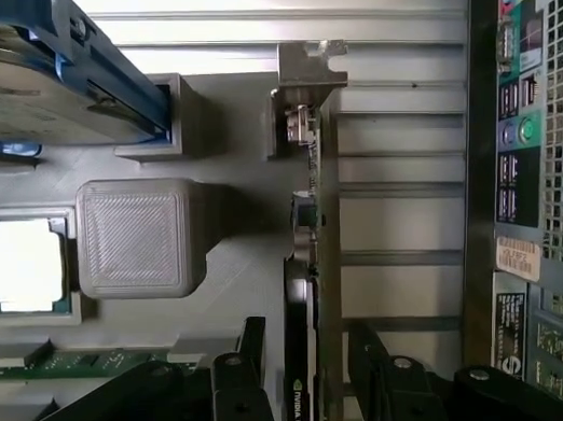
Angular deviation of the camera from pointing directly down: 3 degrees
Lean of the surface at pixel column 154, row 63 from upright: 90 degrees
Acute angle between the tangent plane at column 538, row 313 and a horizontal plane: 85 degrees
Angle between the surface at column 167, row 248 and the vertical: 84 degrees
